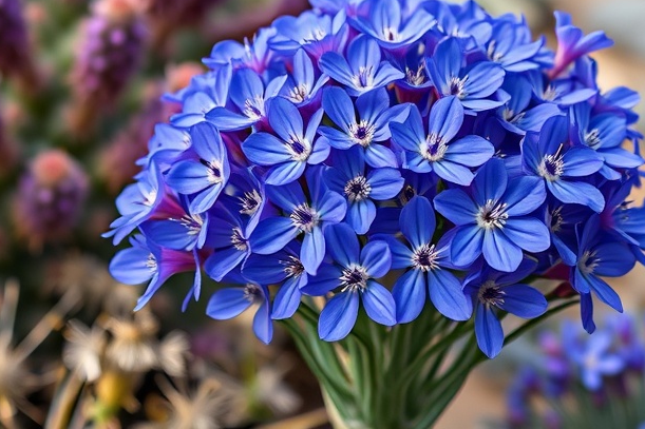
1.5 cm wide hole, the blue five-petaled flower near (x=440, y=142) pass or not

No.

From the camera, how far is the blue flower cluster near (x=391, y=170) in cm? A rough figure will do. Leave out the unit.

35

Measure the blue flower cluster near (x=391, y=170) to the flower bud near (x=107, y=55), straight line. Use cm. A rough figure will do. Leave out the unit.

18

